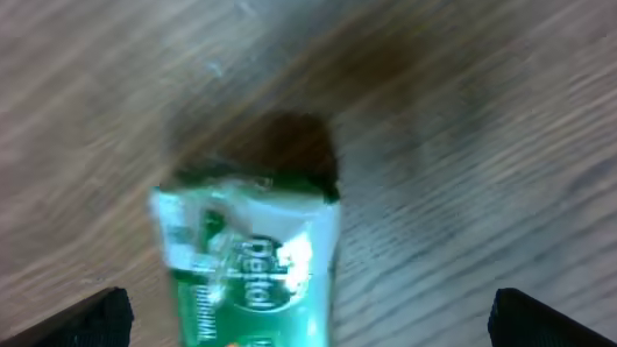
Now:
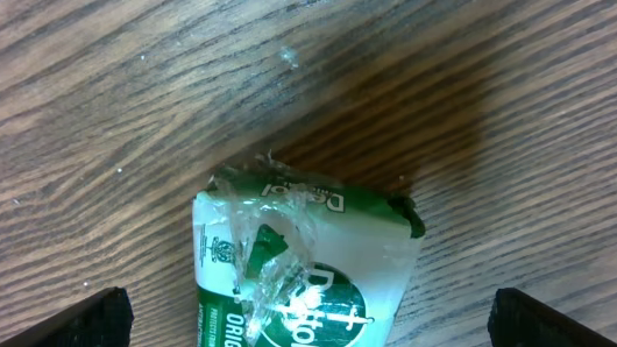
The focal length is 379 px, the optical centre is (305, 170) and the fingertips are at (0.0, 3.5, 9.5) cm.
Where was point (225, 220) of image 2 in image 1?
[176, 210]
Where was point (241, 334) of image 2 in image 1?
[210, 301]
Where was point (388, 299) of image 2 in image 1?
[320, 257]
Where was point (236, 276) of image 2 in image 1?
[192, 253]
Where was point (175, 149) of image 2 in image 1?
[136, 157]
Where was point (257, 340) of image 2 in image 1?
[223, 304]
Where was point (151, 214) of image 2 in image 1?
[129, 214]
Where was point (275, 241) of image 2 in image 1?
[216, 221]
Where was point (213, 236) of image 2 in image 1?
[169, 224]
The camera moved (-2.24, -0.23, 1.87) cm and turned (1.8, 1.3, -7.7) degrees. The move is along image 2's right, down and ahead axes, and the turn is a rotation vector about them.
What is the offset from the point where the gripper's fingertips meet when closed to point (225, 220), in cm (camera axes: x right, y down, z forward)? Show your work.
Match in image 1: (176, 210)
Lens distortion: small
Without the rotation = (176, 210) rotated by (-1.8, -1.3, 7.7) degrees = (161, 204)
Parallax in x = 161 − 225 = -64 px
Pixels from centre = 161 − 305 = -144 px
Depth = (focal length × move right − pixels from centre × move ahead) / parallax = (379 × (-2.24) − (-144) × 1.87) / (-64) = (-848.96 − (-269.28)) / (-64) = -579.68 / (-64) = 9.1 cm
Right of the camera = (x − centre x) × depth / focal length = (225 − 305) × 9.1 / 379 = -1.9 cm
Down from the camera = (y − centre y) × depth / focal length = (220 − 170) × 9.1 / 379 = 1.2 cm
Offset = (right, down, depth) − fingertips = (-1.9, 1.2, 9.1) − (0.0, 3.5, 9.5) = (-1.9, -2.3, -0.4) cm
If I closed now, would that point be between the fingertips? no
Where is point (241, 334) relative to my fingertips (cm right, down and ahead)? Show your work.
Match in image 1: (210, 301)
Lens distortion: small
Without the rotation = (210, 301) rotated by (-1.8, -1.3, 7.7) degrees = (182, 301)
Parallax in x = 182 − 241 = -59 px
Pixels from centre = 182 − 305 = -123 px
Depth = (focal length × move right − pixels from centre × move ahead) / parallax = (379 × (-2.24) − (-123) × 1.87) / (-59) = (-848.96 − (-230.01)) / (-59) = -618.95 / (-59) = 10.5 cm
Right of the camera = (x − centre x) × depth / focal length = (241 − 305) × 10.5 / 379 = -1.8 cm
Down from the camera = (y − centre y) × depth / focal length = (334 − 170) × 10.5 / 379 = 4.5 cm
Offset = (right, down, depth) − fingertips = (-1.8, 4.5, 10.5) − (0.0, 3.5, 9.5) = (-1.8, 1.0, 1.0) cm
If I closed now, would that point be between the fingertips? maybe
